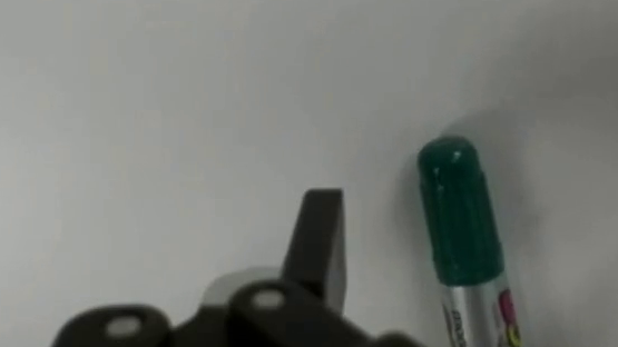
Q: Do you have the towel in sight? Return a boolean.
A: false
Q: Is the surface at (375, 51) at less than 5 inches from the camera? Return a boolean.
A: false
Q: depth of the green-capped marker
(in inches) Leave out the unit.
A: 7.6
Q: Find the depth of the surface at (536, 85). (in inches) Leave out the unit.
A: 7.6
